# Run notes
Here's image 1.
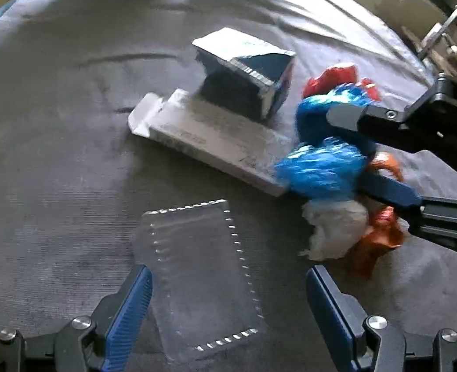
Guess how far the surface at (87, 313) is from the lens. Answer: Maybe 0.127m.
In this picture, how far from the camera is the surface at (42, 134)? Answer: I'd estimate 0.166m.
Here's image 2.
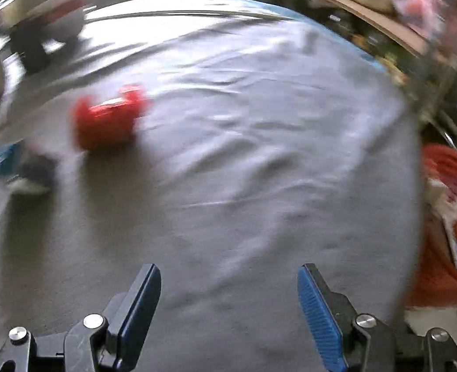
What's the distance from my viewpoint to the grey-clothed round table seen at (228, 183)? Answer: Somewhere near 0.234m.
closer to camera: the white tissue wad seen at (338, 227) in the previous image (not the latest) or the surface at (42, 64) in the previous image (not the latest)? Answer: The white tissue wad seen at (338, 227) in the previous image (not the latest), I think.
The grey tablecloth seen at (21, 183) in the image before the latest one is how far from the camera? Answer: Estimated at 0.147m.
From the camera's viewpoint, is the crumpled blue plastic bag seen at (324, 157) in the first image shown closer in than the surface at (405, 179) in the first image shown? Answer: Yes
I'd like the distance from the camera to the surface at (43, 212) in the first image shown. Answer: 0.144m from the camera.
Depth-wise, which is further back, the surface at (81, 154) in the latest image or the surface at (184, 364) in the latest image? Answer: The surface at (81, 154) in the latest image is more distant.
